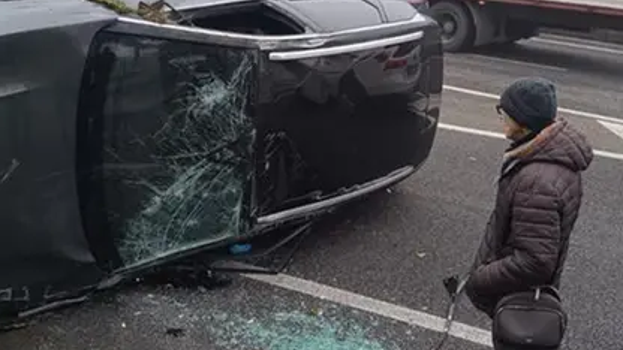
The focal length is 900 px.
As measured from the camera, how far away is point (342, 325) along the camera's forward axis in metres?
4.95

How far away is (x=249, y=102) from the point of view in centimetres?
510

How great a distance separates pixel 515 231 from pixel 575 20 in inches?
385

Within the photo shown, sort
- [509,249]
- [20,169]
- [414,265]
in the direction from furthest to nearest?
1. [414,265]
2. [20,169]
3. [509,249]

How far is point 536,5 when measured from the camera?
12298mm

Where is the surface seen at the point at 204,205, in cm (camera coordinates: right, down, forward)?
(-62, 18, 519)

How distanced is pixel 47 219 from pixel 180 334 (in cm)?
92

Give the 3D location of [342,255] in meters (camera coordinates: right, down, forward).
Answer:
(0.20, 0.52, 5.85)

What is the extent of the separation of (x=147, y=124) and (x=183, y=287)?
1.04 metres

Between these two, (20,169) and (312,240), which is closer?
(20,169)

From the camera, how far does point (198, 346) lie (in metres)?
4.68

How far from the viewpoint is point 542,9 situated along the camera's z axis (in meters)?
12.5

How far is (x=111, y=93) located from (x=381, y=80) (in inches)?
75.7

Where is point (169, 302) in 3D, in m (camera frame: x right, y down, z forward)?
(-0.80, 0.72, 5.13)

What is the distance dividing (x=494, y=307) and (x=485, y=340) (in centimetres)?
146

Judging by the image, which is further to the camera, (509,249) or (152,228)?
(152,228)

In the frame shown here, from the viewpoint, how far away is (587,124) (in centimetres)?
937

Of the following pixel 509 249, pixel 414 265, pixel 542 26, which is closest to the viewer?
pixel 509 249

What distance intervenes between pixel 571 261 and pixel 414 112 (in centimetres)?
148

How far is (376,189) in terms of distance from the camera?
20.3 ft

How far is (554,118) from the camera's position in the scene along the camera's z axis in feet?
11.2

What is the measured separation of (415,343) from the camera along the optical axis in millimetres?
4773
